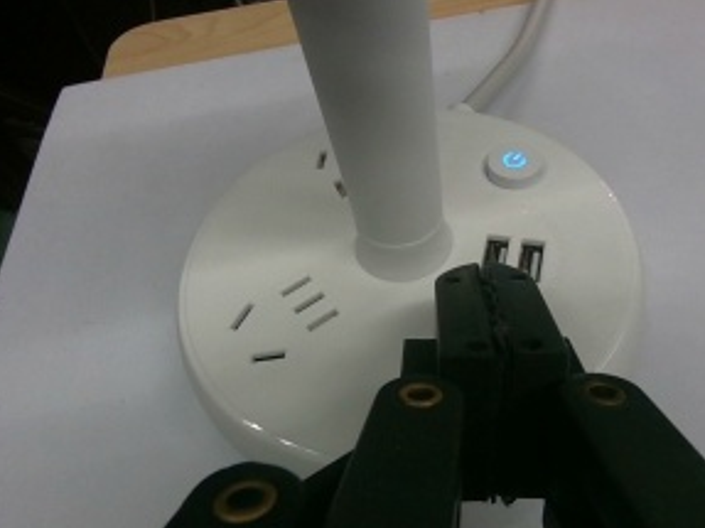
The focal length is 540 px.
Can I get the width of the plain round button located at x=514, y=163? 16mm
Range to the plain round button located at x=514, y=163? 148mm
